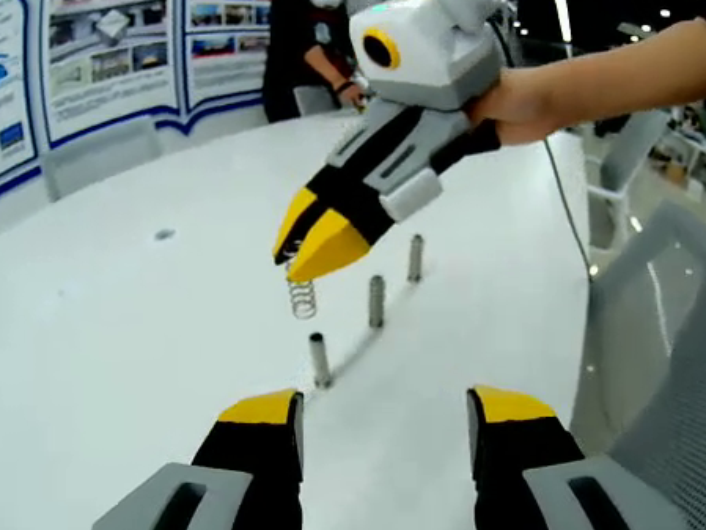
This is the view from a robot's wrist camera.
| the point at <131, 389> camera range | 254 millimeters |
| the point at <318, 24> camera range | 1280 millimeters |
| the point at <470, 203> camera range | 581 millimeters |
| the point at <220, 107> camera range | 2165 millimeters |
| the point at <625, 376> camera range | 241 millimeters |
